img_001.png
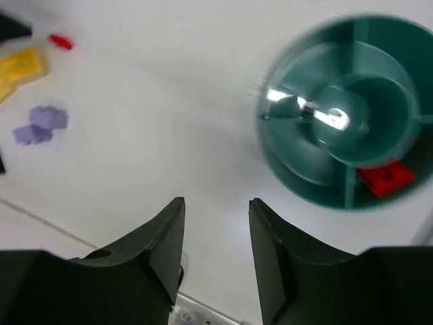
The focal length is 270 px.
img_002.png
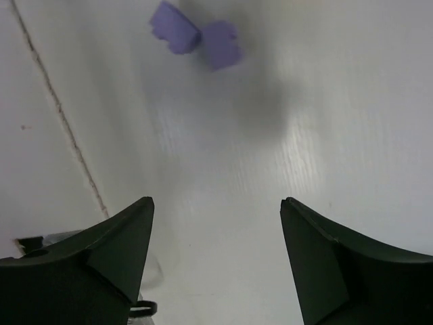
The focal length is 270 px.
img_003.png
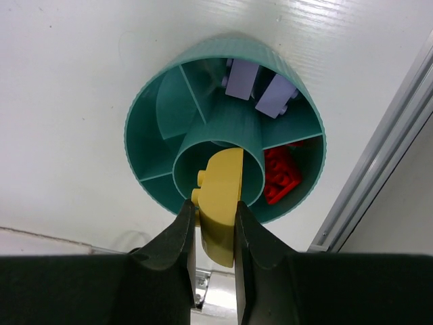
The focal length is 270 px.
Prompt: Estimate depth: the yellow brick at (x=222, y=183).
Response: The camera is 140 millimeters from the yellow brick at (x=222, y=183).

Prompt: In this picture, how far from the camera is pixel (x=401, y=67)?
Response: Its depth is about 235 millimeters.

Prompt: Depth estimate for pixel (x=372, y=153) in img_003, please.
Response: 304 millimeters, roughly.

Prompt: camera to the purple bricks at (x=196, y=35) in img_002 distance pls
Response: About 195 millimeters.

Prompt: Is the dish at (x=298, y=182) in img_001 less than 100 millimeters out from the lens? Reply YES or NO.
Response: NO

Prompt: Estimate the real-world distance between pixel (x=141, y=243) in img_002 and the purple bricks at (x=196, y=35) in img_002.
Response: I'd say 151 millimeters.

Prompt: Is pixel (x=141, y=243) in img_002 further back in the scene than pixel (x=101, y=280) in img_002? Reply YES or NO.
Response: YES

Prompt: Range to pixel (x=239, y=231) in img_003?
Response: Its depth is about 99 millimeters.

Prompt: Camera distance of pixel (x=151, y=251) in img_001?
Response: Approximately 79 millimeters.

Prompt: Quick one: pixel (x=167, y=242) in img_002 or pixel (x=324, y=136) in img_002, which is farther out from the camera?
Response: Pixel (x=167, y=242) in img_002 is deeper.

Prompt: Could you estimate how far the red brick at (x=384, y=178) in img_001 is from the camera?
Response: I'd say 216 millimeters.

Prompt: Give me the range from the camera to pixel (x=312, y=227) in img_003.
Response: Depth: 358 millimeters.

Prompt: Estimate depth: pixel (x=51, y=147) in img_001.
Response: Approximately 383 millimeters.

